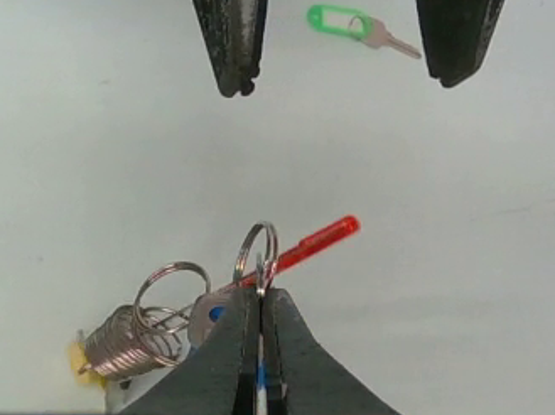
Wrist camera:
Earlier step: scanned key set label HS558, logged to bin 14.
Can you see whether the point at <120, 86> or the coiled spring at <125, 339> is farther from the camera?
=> the point at <120, 86>
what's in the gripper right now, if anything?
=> a thin metal ring
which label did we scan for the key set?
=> The scanned key set label was HS558.
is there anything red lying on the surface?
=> Yes, there's a slim red stick-like piece near the middle.
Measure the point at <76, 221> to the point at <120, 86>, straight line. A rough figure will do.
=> 9 cm
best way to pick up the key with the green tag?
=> Pinch it by the plastic tag and lift gently, since the key is thin and lies flat.
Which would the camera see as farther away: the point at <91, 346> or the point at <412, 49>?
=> the point at <412, 49>
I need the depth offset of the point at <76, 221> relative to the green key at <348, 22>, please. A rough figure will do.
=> -11 cm
